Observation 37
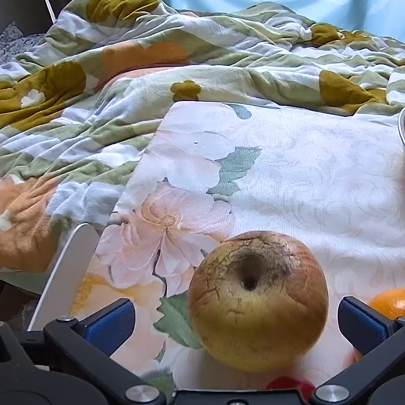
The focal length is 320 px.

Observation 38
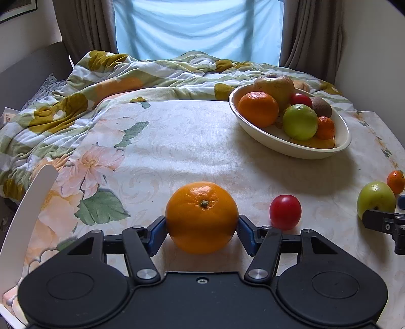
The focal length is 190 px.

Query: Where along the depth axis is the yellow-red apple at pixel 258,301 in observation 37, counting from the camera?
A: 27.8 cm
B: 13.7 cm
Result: B
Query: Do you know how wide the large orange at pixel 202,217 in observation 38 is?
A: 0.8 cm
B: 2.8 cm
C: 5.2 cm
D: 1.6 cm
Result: C
